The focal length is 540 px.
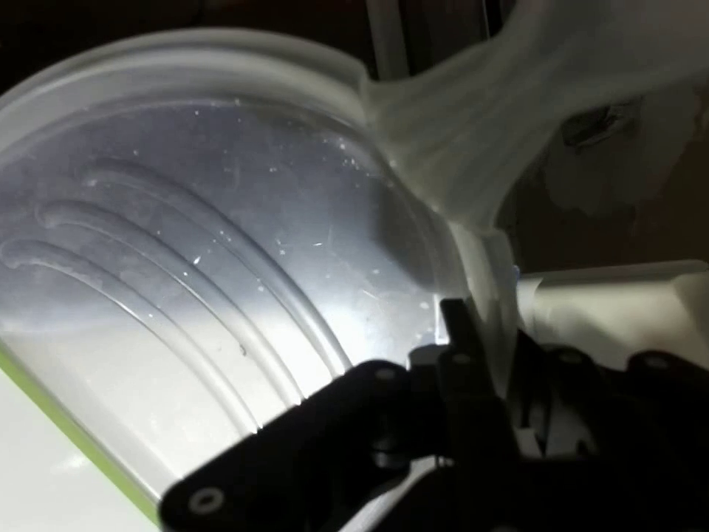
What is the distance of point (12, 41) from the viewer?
46.74 inches

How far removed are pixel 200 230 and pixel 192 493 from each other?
13.3 centimetres

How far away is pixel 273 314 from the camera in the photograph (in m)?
0.20

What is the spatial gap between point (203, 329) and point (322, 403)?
0.369ft

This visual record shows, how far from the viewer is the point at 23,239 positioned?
8.52 inches

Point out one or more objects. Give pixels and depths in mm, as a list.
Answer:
- dustpan [227, 191]: 202 mm

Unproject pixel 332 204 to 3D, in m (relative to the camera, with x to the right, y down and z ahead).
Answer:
(-0.008, -0.022, 0.193)

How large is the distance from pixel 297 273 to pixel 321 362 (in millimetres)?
35

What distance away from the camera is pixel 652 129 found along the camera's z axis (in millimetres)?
633

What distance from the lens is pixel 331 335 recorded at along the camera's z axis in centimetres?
20.2

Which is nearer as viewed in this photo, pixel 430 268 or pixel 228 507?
pixel 228 507

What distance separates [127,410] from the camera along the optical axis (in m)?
0.22

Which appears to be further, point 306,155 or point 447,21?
point 447,21

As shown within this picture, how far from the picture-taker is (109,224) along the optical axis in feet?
0.69

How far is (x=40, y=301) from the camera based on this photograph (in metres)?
0.22

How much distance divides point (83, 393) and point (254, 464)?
6.12 inches

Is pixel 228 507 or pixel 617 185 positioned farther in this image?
pixel 617 185

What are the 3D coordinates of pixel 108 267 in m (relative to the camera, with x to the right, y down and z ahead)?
(-0.094, 0.001, 0.213)
